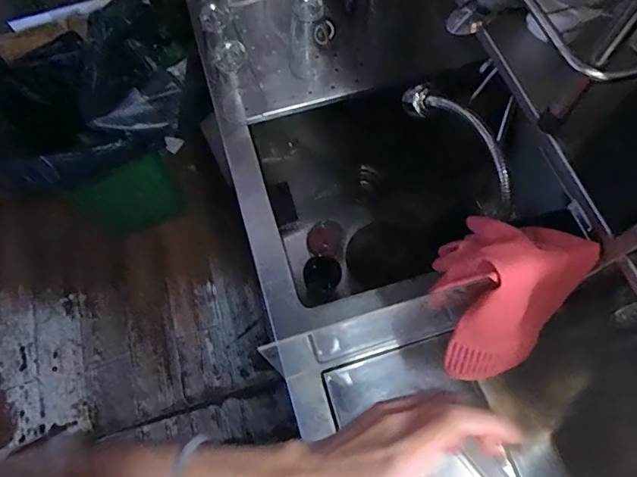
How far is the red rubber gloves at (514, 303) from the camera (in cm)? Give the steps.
Opposite edges: (432, 263), (596, 263)
Physical size: about 17.3 cm
Size in pixels = 596 - 432 = 164 px
Focal length: about 450 px
Depth = focal length * physical size / size in pixels = 450 * 17.3 / 164 = 47.5 cm
